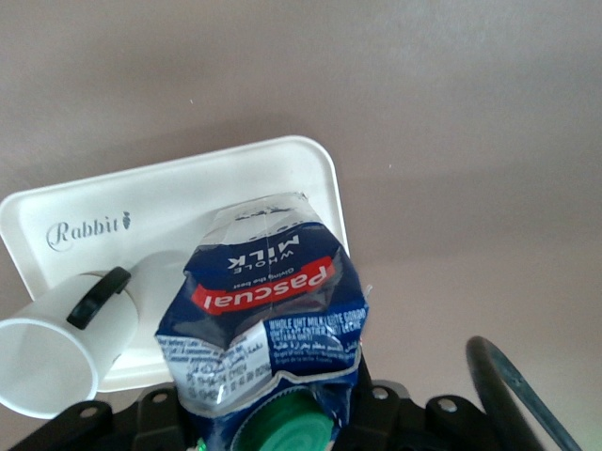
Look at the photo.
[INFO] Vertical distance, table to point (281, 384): 23 centimeters.
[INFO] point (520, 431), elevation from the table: 25 centimeters.
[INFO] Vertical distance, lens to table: 31 centimeters.
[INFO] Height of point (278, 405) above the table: 23 centimeters.
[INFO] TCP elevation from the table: 18 centimeters.
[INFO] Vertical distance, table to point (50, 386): 8 centimeters.
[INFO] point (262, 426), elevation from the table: 23 centimeters.
